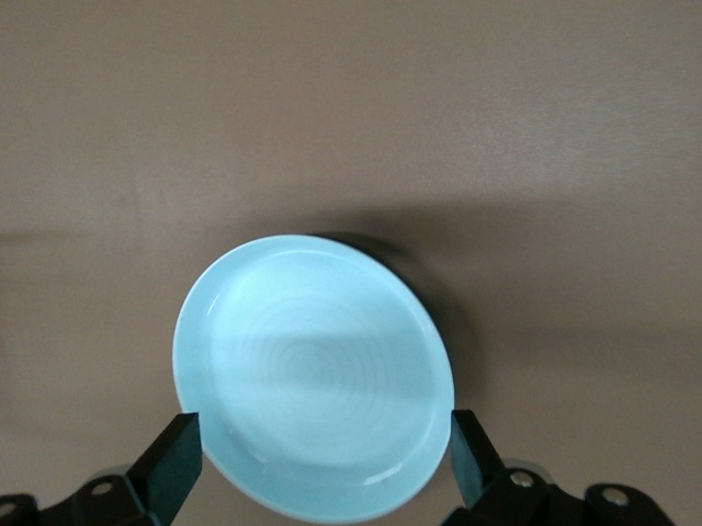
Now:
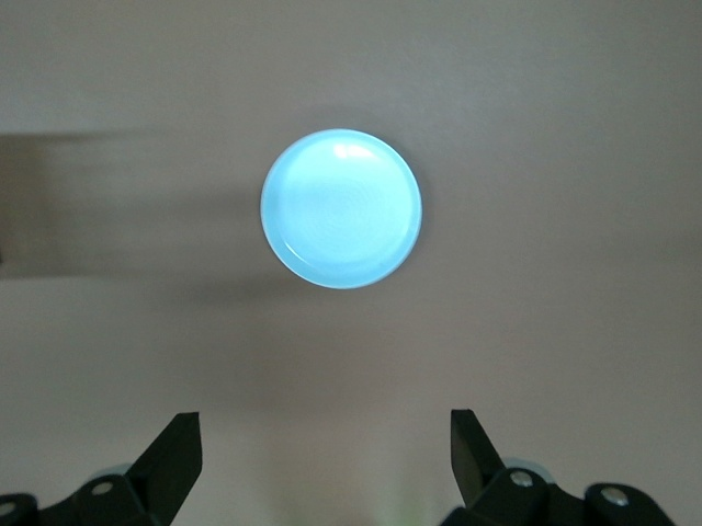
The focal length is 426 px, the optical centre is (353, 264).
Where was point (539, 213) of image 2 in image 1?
out of view
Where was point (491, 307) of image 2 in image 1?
out of view
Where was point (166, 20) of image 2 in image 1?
[56, 75]
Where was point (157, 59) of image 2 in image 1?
[50, 132]
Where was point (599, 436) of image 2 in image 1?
out of view
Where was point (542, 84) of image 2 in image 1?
out of view
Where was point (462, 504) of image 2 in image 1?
on the gripper
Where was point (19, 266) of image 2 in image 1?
out of view
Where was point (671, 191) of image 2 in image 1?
out of view
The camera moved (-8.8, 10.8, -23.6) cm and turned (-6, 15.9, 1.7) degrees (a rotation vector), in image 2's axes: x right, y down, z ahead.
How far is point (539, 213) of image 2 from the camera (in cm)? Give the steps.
In image 1: out of view, so can't triangulate
Depth by eye ≈ 50.7 cm
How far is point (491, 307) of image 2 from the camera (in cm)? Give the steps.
In image 1: out of view, so can't triangulate
Depth by eye ≈ 54.1 cm
